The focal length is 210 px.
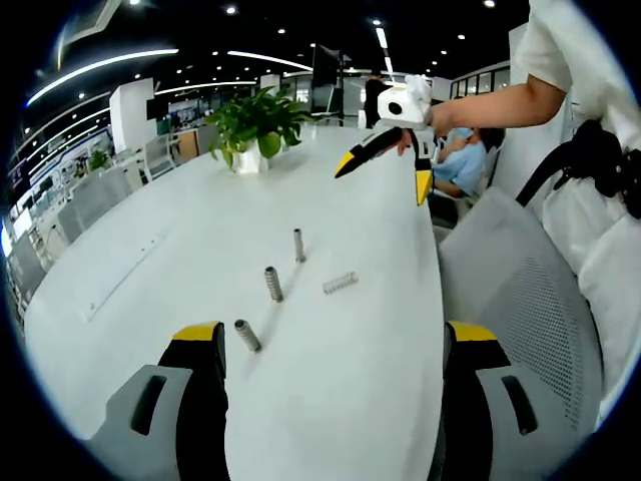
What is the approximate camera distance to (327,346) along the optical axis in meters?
0.22

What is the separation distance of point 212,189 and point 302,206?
1.102 ft

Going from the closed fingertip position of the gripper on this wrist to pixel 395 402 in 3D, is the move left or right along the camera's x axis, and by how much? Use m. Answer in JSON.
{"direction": "right", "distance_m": 0.064}

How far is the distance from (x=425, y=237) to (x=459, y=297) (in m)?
0.15

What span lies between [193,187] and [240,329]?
0.64 metres

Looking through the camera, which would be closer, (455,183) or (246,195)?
(246,195)

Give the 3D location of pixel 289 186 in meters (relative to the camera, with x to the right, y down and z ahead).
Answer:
(-0.115, -0.135, 0.584)

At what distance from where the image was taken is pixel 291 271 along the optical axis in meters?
0.32

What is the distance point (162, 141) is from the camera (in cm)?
207.0

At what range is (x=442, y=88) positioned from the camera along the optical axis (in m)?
4.35

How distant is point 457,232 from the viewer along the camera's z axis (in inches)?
13.00

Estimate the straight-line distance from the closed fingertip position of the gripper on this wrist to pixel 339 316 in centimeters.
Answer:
14.9

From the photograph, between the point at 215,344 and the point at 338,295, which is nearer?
the point at 215,344

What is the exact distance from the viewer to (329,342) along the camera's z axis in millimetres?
228

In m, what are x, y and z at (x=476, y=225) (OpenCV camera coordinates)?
(0.236, -0.014, 0.287)

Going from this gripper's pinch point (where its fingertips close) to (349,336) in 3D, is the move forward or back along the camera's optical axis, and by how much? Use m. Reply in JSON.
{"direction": "forward", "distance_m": 0.119}

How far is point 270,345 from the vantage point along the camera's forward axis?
0.22 metres

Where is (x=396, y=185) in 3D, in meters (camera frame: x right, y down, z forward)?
(0.195, -0.144, 0.600)

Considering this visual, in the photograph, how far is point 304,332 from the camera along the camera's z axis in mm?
238

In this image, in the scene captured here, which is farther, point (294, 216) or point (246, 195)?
point (246, 195)

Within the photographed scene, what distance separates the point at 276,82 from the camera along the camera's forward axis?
4.85 meters

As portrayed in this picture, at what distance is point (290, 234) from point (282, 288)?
0.13 m

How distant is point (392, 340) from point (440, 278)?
0.14 m

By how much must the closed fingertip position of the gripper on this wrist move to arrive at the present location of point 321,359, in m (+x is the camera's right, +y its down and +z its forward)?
(-0.014, 0.082, 0.094)

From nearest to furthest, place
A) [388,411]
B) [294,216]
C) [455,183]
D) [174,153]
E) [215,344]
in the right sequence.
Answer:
[215,344]
[388,411]
[294,216]
[455,183]
[174,153]

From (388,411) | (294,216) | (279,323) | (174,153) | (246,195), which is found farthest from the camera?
(174,153)

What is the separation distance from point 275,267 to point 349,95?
243.48 inches
